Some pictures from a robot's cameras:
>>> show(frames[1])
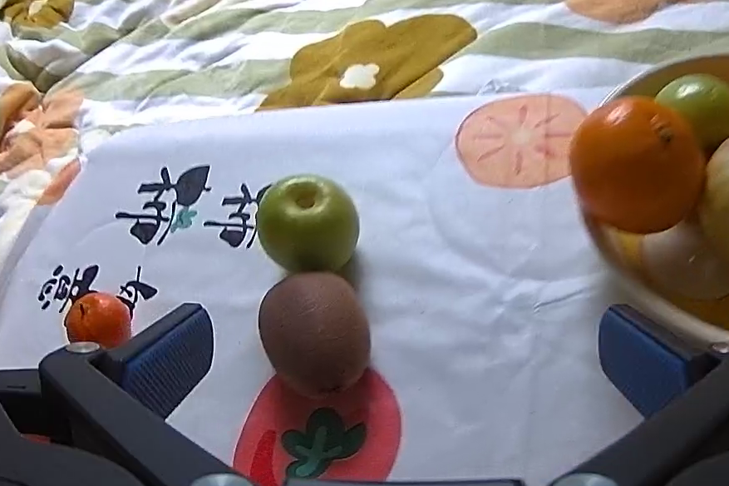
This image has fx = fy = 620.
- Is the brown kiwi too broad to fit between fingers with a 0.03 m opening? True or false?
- true
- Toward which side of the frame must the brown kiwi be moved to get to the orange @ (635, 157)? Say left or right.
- right
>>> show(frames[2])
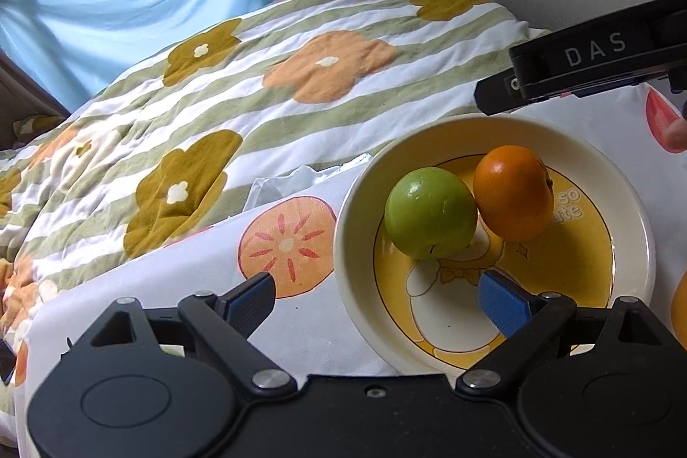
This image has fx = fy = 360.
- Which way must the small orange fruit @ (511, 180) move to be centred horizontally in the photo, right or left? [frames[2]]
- left
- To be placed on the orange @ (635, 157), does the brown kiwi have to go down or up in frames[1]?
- up
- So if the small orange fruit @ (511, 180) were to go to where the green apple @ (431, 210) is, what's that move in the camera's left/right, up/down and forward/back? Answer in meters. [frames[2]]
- left: 0.045 m / down: 0.017 m / forward: 0.007 m
